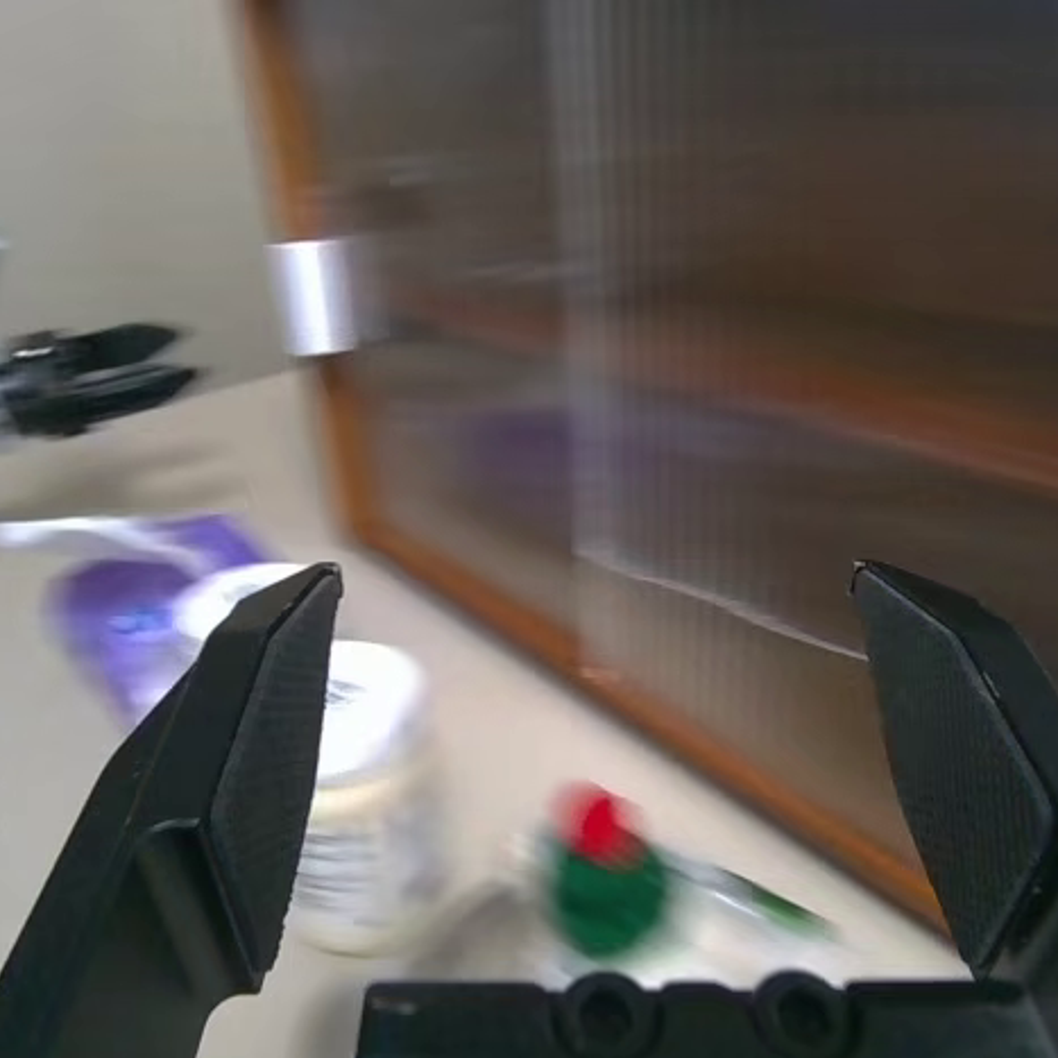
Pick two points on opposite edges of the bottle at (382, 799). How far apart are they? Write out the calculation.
Real span ≈ 9.8 cm
Edges: (358, 951), (405, 654)
Apparent span = √((405 − 358)² + (951 − 654)²) = 301 px
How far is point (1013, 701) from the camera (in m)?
0.077
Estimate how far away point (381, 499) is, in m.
0.484
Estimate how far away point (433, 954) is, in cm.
28.8
